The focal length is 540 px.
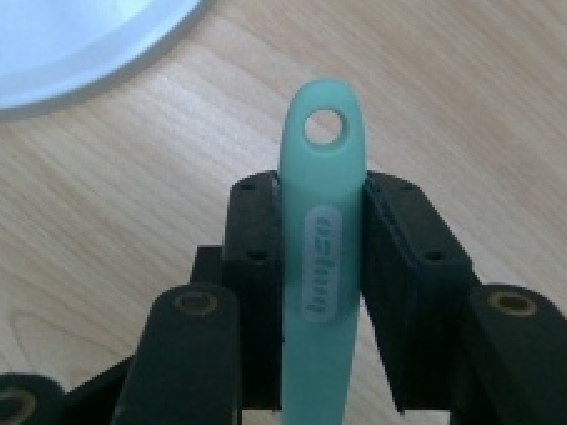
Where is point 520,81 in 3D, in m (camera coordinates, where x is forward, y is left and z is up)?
(0.205, -0.090, 0.050)

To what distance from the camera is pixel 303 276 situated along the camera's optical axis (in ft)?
0.373

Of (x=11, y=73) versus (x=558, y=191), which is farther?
(x=558, y=191)

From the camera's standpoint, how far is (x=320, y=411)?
137 mm

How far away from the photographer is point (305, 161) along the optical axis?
101mm

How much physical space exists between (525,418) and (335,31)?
0.169m

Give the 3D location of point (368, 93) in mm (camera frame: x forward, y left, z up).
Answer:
(199, -31, 44)

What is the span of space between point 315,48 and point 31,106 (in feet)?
0.336

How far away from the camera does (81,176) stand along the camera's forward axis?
0.188m

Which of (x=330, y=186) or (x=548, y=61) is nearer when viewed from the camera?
(x=330, y=186)

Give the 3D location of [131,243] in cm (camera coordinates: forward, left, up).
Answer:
(18.7, 5.3, -1.1)

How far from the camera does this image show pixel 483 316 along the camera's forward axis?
7.0 cm

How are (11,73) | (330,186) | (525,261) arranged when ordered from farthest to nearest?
1. (525,261)
2. (11,73)
3. (330,186)

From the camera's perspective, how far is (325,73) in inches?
7.81

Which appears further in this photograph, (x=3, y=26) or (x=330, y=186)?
(x=3, y=26)

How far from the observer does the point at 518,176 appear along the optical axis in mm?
201

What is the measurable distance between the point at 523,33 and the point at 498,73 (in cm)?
2.0

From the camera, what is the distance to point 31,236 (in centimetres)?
18.4

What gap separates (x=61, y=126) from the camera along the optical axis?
0.188 meters

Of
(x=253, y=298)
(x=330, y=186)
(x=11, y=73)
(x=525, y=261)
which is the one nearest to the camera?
(x=253, y=298)

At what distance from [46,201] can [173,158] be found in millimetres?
46

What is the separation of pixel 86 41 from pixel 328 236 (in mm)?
124

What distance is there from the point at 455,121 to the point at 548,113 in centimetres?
3.6
